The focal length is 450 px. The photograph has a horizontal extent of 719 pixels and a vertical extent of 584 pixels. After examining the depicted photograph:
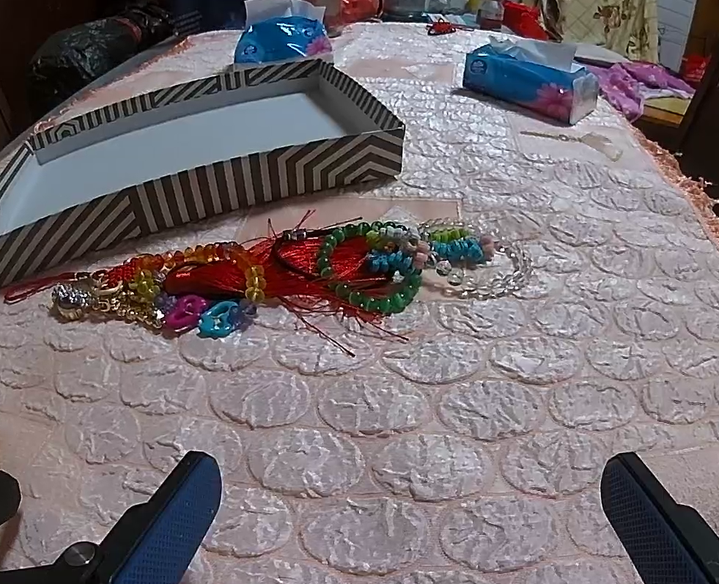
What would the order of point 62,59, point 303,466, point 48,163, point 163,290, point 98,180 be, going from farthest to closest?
point 62,59, point 48,163, point 98,180, point 163,290, point 303,466

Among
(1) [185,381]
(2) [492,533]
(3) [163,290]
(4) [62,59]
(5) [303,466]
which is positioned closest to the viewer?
(2) [492,533]

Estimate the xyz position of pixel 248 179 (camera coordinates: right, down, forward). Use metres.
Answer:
(-0.070, -0.071, 0.271)

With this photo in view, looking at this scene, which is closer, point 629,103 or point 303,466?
point 303,466

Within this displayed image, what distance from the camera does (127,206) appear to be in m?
0.25

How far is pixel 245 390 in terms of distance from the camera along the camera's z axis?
183 mm

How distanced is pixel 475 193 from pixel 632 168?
0.582 feet

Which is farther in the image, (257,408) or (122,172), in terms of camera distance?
(122,172)

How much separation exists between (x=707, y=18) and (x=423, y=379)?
3.69 m

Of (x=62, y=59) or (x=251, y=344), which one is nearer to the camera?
(x=251, y=344)

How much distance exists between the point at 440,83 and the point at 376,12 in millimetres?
452

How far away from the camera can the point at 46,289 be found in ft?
0.79

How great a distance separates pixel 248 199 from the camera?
11.09 inches

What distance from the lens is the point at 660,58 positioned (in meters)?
2.36

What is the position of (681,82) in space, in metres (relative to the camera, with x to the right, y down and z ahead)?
(1.939, -1.368, 2.058)

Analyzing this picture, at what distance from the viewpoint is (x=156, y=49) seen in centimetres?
82.2

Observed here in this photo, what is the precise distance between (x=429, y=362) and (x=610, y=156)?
30.5cm

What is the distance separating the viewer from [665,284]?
9.05 inches

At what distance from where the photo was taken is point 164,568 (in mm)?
76

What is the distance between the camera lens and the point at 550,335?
203 millimetres

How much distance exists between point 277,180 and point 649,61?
3113 mm

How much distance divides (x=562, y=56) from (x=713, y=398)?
1.238 ft

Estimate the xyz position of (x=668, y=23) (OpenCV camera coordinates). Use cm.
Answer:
(205.8, -195.1, 218.0)
